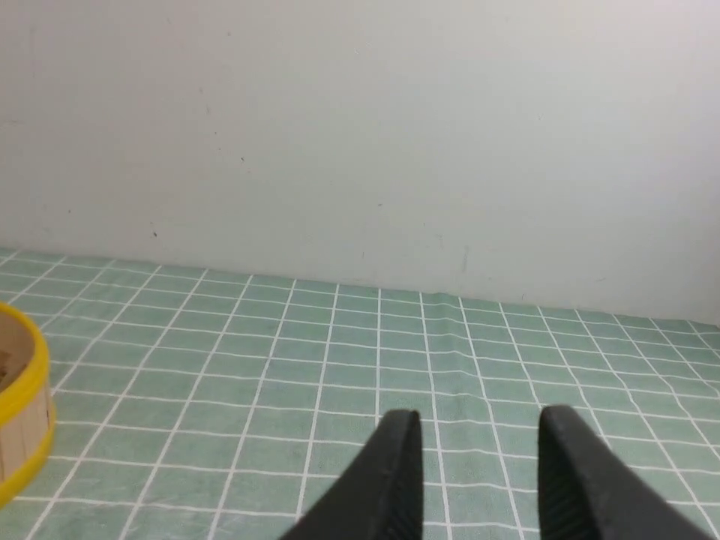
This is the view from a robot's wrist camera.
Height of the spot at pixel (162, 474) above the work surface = 0.000 m.
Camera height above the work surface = 0.308 m.
